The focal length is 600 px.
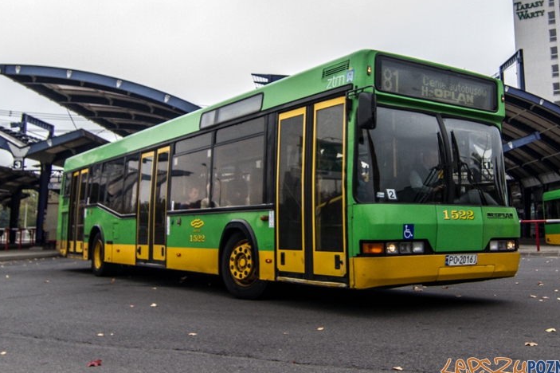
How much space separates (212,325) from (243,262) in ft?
7.42

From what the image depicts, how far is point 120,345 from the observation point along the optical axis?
220 inches

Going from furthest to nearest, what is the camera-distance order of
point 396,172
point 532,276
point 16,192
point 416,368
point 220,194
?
point 16,192, point 532,276, point 220,194, point 396,172, point 416,368

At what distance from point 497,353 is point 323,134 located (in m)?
3.40

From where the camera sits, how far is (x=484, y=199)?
7.41 metres

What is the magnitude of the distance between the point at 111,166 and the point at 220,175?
17.3ft

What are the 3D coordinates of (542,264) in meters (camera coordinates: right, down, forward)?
(6.53, 1.93, 14.82)

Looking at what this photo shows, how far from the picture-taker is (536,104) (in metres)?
24.9

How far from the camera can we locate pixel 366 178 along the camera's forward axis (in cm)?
671

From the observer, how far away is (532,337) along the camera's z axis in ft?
17.7

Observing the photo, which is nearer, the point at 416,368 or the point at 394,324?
the point at 416,368

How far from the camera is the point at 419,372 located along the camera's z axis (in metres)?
4.35

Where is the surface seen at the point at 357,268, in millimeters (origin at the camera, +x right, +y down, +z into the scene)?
(847, 904, 6554)

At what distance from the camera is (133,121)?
30425mm

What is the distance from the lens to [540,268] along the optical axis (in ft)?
43.4

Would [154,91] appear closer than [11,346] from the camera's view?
No

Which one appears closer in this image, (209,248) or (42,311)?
(42,311)

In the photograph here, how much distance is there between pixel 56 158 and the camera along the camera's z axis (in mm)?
29080

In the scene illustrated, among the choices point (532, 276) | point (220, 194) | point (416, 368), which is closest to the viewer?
point (416, 368)

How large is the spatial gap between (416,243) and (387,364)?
2389mm

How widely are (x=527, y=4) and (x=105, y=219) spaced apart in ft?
252

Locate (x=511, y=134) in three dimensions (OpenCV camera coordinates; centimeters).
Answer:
(1161, -261, 2980)

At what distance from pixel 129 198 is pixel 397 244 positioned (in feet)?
24.1
